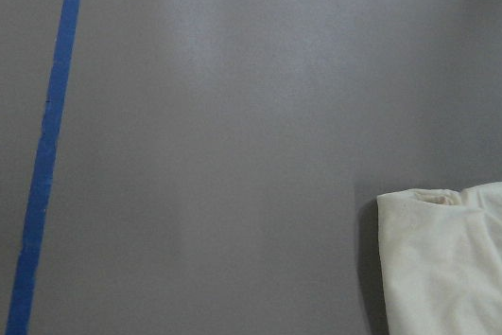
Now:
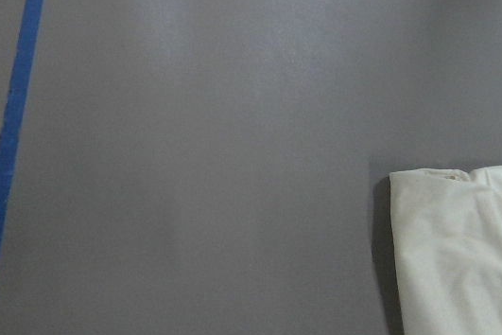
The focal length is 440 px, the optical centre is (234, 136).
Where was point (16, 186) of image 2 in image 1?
[54, 195]
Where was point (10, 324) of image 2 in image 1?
[50, 330]
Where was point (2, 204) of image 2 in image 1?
[41, 213]
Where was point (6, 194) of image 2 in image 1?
[45, 202]
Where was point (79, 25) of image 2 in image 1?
[114, 36]
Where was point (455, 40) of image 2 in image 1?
[480, 51]
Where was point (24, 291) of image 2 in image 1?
[62, 298]
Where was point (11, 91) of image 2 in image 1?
[49, 101]
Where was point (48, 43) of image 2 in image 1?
[84, 54]
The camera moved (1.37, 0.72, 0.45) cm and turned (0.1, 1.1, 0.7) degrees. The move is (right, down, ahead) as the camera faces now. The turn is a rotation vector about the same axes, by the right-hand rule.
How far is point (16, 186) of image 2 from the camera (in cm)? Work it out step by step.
In image 1: (54, 195)
Lens distortion: small
With the camera's turn undone = (54, 195) rotated by (-0.1, -1.1, -0.7) degrees = (45, 199)
Shift in x = 45 − 16 = 29 px
Pixels from centre = 45 − 234 = -189 px
Depth = (focal length × move right − pixels from centre × move ahead) ÷ shift = (440 × 1.37 − (-189) × 0.45) ÷ 29 = (602.8 − (-85.05)) ÷ 29 = 687.85 ÷ 29 = 23.7 cm
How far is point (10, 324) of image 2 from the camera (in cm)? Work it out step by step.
In image 1: (50, 330)
Lens distortion: small
With the camera's turn undone = (50, 330) rotated by (-0.1, -1.1, -0.7) degrees = (42, 335)
Shift in x = 42 − 10 = 32 px
Pixels from centre = 42 − 234 = -192 px
Depth = (focal length × move right − pixels from centre × move ahead) ÷ shift = (440 × 1.37 − (-192) × 0.45) ÷ 32 = (602.8 − (-86.4)) ÷ 32 = 689.2 ÷ 32 = 21.5 cm
